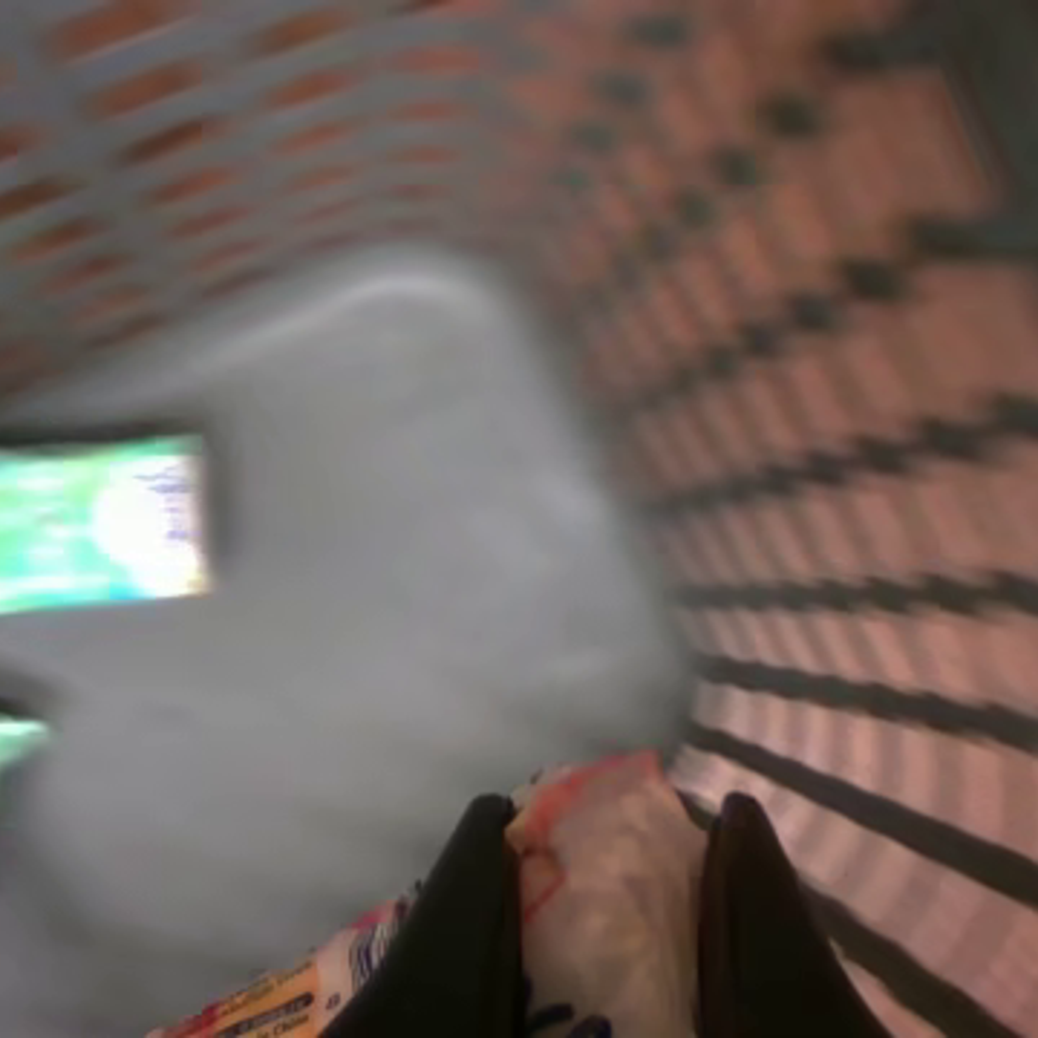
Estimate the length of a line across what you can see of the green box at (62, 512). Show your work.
Physical size ≈ 5.1 cm
Edges: (57, 445), (69, 606)
Size in the image = √((69 - 57)² + (606 - 445)²) = 161 px
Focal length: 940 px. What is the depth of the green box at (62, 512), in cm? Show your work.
Depth = focal length × physical size / size in the image = 940 × 5.1 / 161 = 29.8 cm
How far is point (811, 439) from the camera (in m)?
0.217
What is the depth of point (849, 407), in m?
0.200
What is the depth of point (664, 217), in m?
0.225
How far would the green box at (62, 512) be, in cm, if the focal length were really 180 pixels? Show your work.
Depth = focal length × physical size / size in the image = 180 × 5.1 / 161 = 5.7 cm
